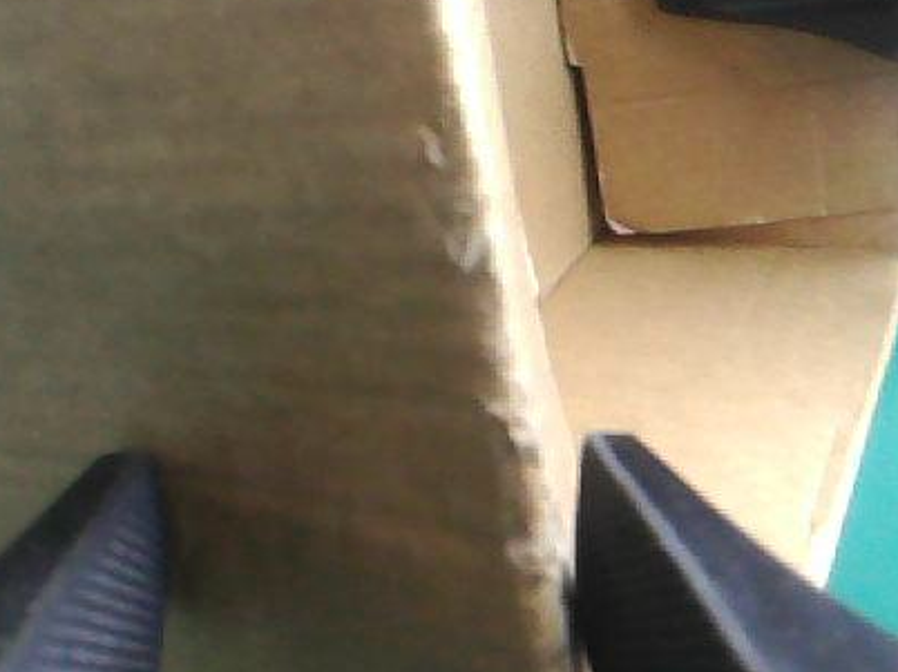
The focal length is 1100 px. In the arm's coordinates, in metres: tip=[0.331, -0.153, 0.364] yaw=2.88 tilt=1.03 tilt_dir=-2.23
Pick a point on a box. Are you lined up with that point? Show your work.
Box: pixel (137, 85)
Where the gripper would land if lowered vertically: (369, 522)
Error right in the picture ~ -0.039 m
Error up in the picture ~ 0.029 m
Picture right, in the arm's axes = (cos(yaw), sin(yaw)) = (cos(2.88), sin(2.88)) = (-0.966, 0.259)
Picture up, in the arm's axes = (-sin(yaw), cos(yaw)) = (-0.259, -0.966)
Move = error right * picture right + error up * picture up = -0.039 * (-0.966, 0.259) + 0.029 * (-0.259, -0.966) = (0.030, -0.038) m
Target = tip + move = (0.331, -0.153) + (0.030, -0.038) = (0.361, -0.191) m
Distance to move = sqrt(0.030**2 + (-0.038)**2) = 0.048 m
Lined up (within 0.02 m)? 0.048 >= 0.02, so no
